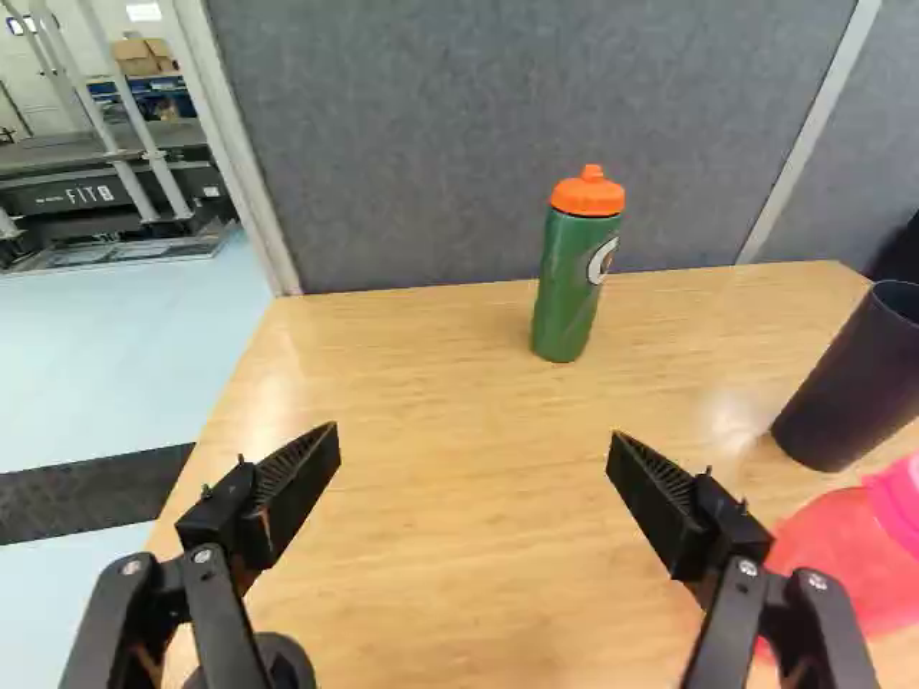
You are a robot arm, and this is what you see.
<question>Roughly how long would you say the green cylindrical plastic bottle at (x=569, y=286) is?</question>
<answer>21.9 centimeters</answer>
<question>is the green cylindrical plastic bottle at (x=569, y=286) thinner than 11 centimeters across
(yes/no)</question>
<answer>Yes</answer>
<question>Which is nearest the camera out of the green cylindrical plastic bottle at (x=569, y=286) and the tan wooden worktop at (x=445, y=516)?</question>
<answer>The tan wooden worktop</answer>
